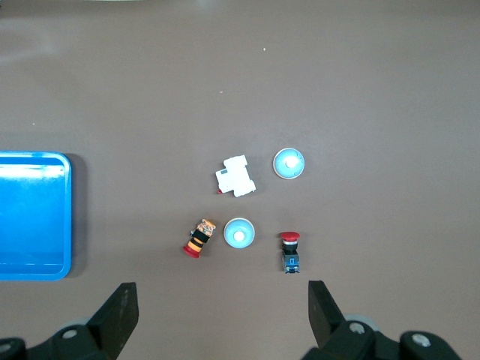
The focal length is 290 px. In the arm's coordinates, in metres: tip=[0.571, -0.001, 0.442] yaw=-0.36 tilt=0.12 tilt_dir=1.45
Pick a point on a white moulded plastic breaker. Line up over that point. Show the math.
White moulded plastic breaker: pixel (234, 178)
Where the gripper would land: (240, 208)
Error right in the image ≈ -0.011 m
Error up in the image ≈ 0.064 m
Image right, in the arm's axes = (cos(yaw), sin(yaw)) = (cos(-0.36), sin(-0.36)) = (0.936, -0.352)
Image up, in the arm's axes = (-sin(yaw), cos(yaw)) = (0.352, 0.936)
Move = error right × image right + error up × image up = -0.011 × (0.936, -0.352) + 0.064 × (0.352, 0.936) = (0.012, 0.064) m
Goal = tip + move = (0.571, -0.001) + (0.012, 0.064) = (0.583, 0.063) m
Distance to move = √(0.012² + 0.064²) = 0.065 m
Already lined up (within 0.02 m)? 0.065 ≥ 0.02, so no
